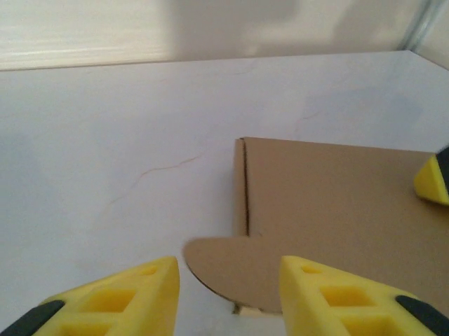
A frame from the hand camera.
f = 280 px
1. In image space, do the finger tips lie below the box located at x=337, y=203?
Yes.
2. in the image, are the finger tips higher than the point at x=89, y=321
Yes.
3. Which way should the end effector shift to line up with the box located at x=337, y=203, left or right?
Pretty sure it's right.
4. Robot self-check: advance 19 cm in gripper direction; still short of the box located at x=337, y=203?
No
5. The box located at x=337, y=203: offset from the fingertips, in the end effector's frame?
The gripper should go 8.8 cm right, 5.0 cm down and 11.8 cm forward.
